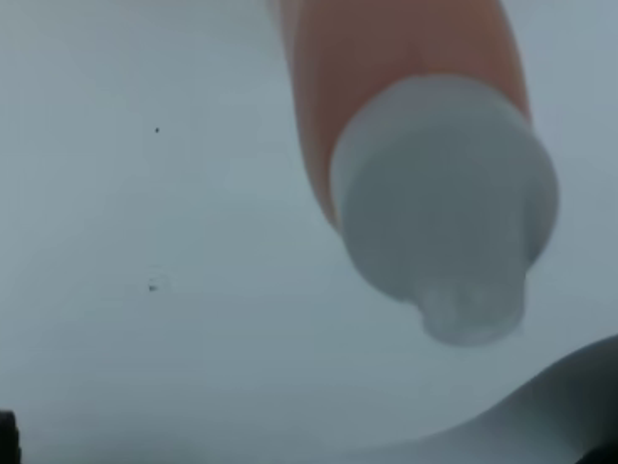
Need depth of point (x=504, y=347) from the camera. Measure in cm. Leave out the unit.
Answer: 29
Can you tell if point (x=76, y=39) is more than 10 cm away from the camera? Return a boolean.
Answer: true
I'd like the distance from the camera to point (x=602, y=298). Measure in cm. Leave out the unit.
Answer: 29
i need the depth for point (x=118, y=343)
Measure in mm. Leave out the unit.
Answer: 276
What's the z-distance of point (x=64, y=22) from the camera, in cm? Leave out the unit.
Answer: 23
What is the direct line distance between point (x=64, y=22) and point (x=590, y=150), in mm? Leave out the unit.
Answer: 134
